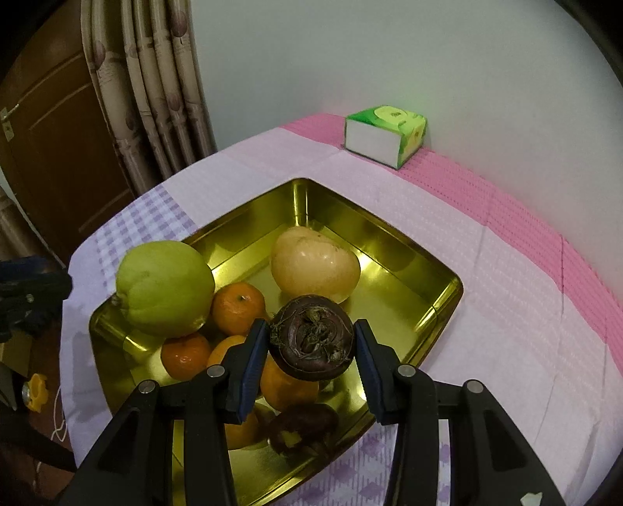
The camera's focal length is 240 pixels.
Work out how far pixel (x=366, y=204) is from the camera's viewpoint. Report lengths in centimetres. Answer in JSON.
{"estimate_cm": 26.6}
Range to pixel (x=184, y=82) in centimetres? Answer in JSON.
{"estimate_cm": 65.9}
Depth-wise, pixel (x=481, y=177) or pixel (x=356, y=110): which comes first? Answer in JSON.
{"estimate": "pixel (x=481, y=177)"}
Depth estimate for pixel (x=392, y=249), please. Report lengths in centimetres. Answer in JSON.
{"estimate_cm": 18.5}
